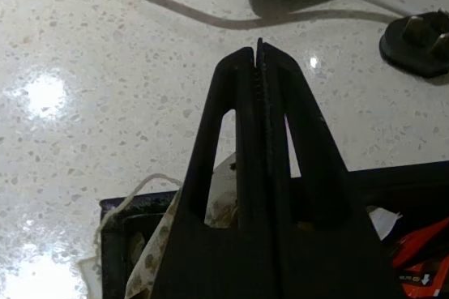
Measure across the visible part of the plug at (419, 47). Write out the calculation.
Actual size ≈ 3.6 cm
Endpoints: (413, 15), (425, 77)
Size in the image = √((425 − 413)² + (77 − 15)²) = 63 px
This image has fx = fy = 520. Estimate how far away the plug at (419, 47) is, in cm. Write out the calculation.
Depth = focal length × actual size / size in the image = 520 × 3.6 / 63 = 29.7 cm
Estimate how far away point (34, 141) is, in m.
0.26
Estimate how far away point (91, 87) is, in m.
0.28
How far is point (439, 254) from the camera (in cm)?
14.9
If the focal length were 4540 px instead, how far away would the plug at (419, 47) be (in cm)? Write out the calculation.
Depth = focal length × actual size / size in the image = 4540 × 3.6 / 63 = 259.4 cm
